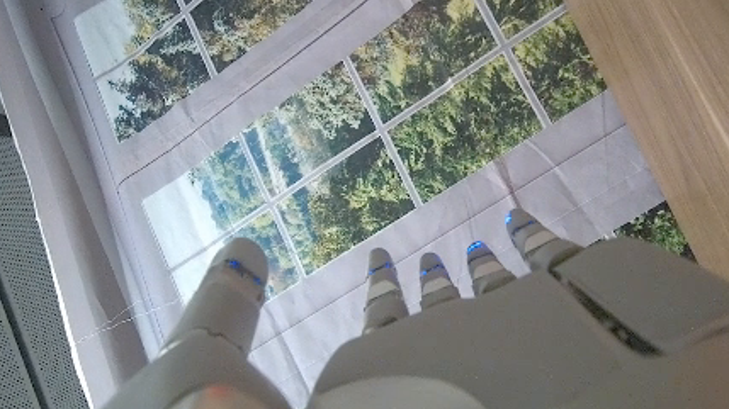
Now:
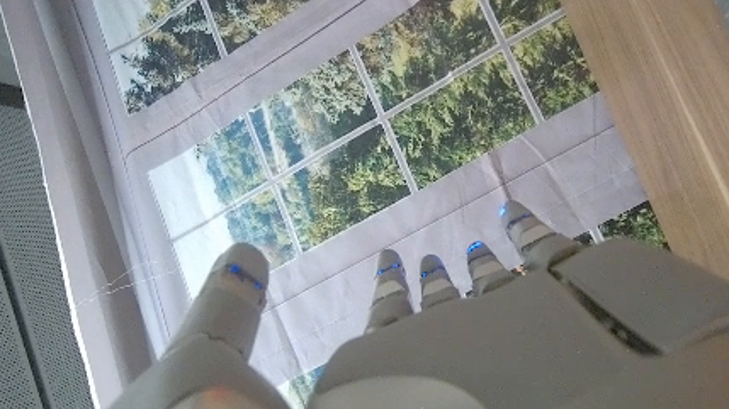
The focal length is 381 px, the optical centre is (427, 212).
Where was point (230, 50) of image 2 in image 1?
[219, 69]
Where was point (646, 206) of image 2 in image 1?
[664, 207]
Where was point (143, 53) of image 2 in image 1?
[130, 77]
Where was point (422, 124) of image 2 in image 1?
[423, 135]
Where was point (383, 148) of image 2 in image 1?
[383, 162]
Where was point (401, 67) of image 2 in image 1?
[398, 76]
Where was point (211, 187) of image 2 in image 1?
[208, 213]
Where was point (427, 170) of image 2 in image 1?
[431, 182]
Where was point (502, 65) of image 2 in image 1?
[503, 68]
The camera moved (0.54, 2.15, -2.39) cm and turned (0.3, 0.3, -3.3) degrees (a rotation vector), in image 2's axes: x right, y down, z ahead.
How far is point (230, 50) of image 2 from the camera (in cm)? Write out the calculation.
Match in image 1: (219, 69)
Lens distortion: small, but non-square pixels can throw off triangulation
Depth ~ 63.4 cm
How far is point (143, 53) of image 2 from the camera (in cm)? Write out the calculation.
Match in image 1: (130, 77)
Lens distortion: small, but non-square pixels can throw off triangulation
Depth ~ 66.8 cm
